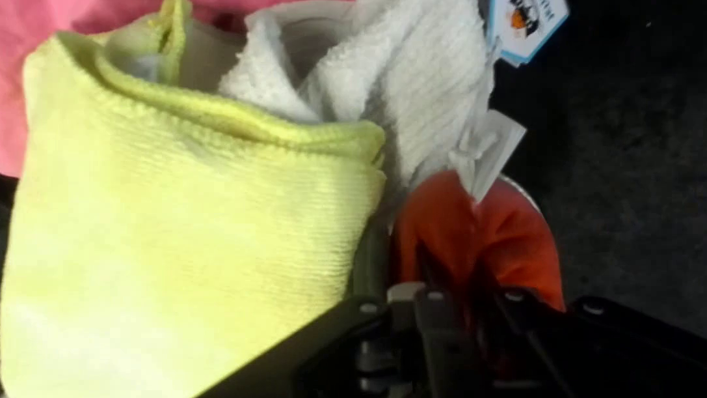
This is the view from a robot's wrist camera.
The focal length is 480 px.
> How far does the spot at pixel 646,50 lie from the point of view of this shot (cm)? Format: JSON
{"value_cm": 20.9}
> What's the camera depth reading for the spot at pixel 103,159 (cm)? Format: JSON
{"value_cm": 14.7}
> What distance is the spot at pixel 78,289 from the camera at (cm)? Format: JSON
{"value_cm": 16.7}
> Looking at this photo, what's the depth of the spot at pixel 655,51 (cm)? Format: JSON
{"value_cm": 20.9}
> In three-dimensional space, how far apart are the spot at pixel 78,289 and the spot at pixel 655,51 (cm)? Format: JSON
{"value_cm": 25.1}
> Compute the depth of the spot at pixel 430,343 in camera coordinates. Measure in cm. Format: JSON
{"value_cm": 9.8}
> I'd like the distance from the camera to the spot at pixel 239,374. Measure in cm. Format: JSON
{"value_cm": 9.5}
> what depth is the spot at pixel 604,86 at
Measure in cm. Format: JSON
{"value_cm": 22.1}
